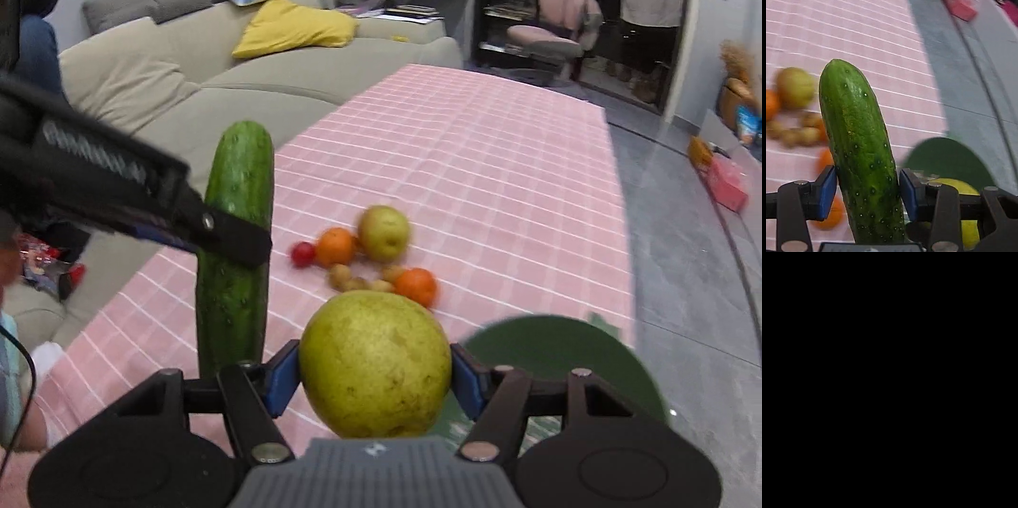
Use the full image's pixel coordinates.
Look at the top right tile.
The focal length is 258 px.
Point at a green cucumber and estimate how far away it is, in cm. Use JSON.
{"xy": [859, 137], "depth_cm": 13.3}
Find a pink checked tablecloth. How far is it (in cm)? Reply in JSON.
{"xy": [766, 12], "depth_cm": 47.0}
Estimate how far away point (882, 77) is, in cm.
50.8
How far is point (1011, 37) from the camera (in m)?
1.618
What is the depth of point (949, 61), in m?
1.505
